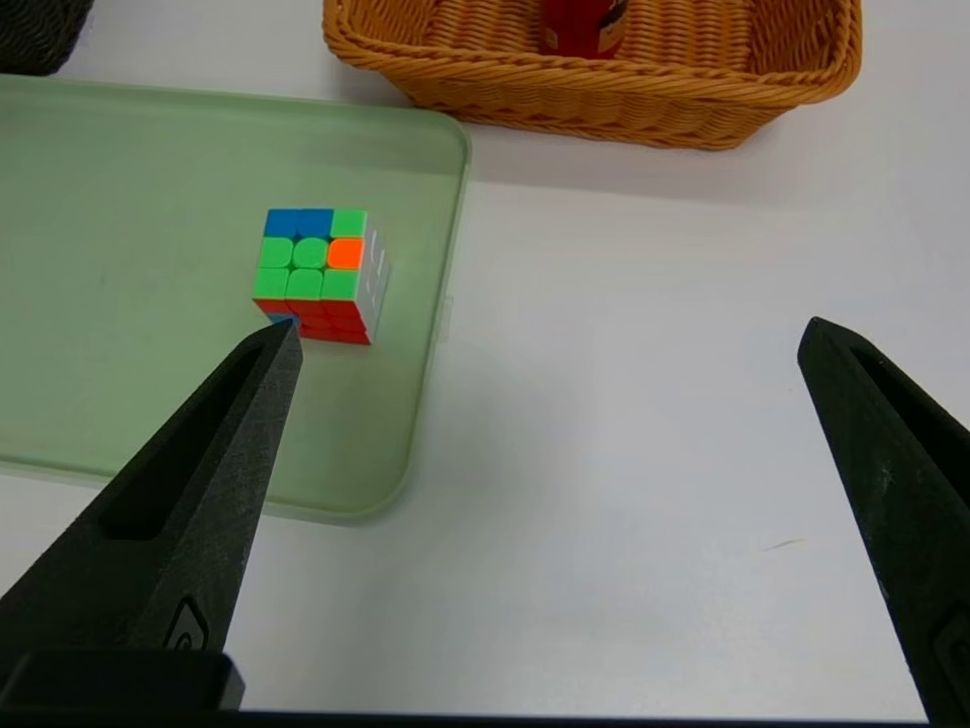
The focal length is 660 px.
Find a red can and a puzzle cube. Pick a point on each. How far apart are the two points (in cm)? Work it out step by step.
Red can: at (582, 31), depth ≈ 41.1 cm
Puzzle cube: at (321, 264), depth ≈ 34.5 cm
Gap in the image plane ≈ 21.5 cm
Depth gap = 41.1 − 34.5 = 6.6 cm
Total distance = √(gap in the image plane² + depth gap²) = √(21.5² + 6.6²) = 22.5 cm
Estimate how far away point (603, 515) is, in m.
0.349
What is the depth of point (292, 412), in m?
0.375
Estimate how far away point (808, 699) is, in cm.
31.3
